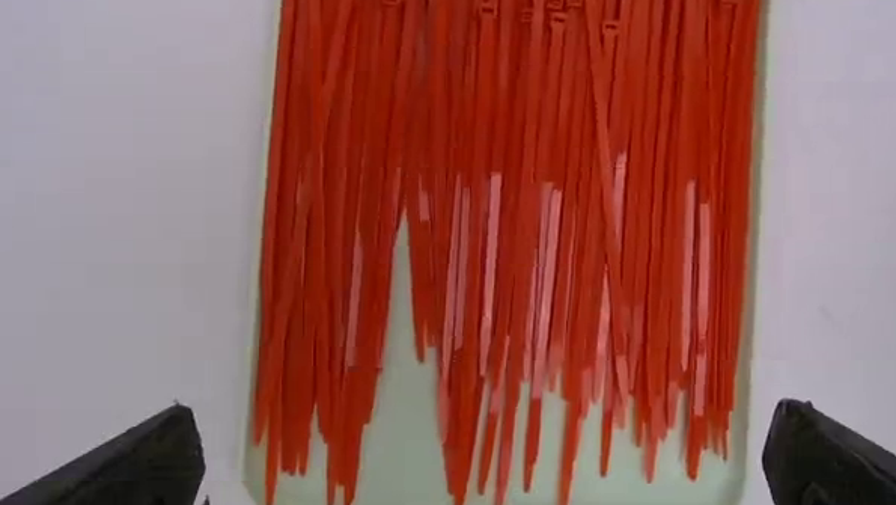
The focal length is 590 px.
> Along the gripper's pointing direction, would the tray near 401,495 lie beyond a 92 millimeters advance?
yes
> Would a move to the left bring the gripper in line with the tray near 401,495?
yes
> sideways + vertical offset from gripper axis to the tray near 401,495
left by 43 millimeters and down by 189 millimeters
